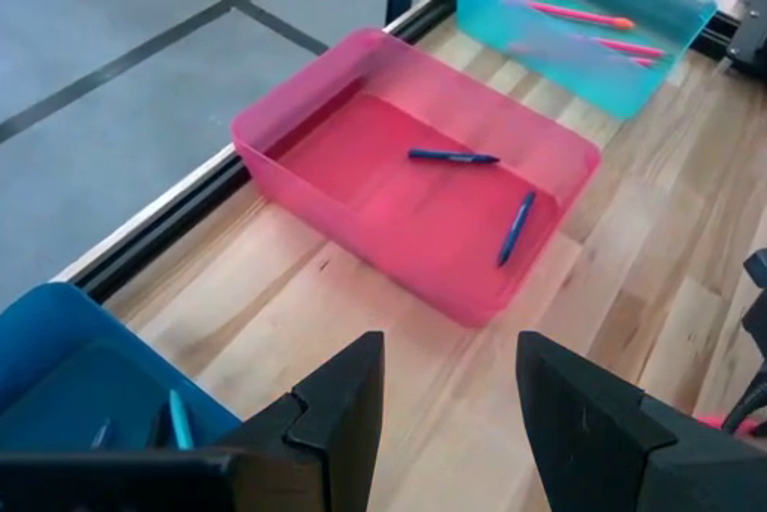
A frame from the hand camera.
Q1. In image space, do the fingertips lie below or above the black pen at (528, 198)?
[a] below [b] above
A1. [a] below

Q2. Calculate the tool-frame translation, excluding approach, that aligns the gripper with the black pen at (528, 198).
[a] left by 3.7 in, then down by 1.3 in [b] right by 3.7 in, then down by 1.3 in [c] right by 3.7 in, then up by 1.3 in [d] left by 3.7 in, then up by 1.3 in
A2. [b] right by 3.7 in, then down by 1.3 in

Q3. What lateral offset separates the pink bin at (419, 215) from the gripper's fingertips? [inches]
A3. left by 0.3 in

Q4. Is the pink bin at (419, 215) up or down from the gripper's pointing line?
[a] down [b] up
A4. [a] down

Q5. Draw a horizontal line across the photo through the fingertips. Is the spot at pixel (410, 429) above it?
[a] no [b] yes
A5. [a] no

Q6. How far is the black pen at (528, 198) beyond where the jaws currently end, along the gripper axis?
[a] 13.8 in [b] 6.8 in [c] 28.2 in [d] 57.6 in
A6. [a] 13.8 in

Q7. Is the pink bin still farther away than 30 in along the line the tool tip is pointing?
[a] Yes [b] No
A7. [b] No

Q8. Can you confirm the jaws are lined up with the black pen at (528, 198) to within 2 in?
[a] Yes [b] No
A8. [b] No

